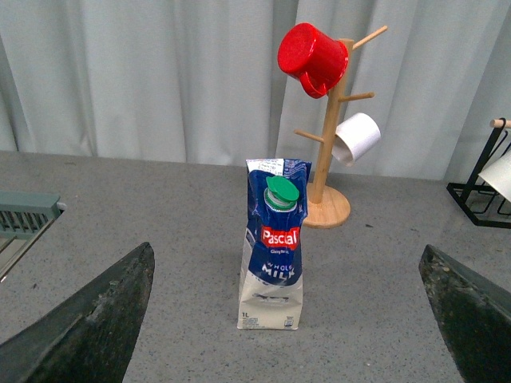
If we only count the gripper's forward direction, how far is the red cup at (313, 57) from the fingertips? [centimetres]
Around 34.5cm.

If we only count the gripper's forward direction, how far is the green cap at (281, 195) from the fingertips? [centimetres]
Around 17.0cm.

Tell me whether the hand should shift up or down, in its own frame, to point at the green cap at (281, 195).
Down.

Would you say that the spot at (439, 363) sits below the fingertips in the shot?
Yes.

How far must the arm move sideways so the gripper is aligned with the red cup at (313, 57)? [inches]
Right 2.4in.

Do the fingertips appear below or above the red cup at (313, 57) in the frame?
Below.

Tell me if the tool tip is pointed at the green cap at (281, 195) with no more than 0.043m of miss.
No.

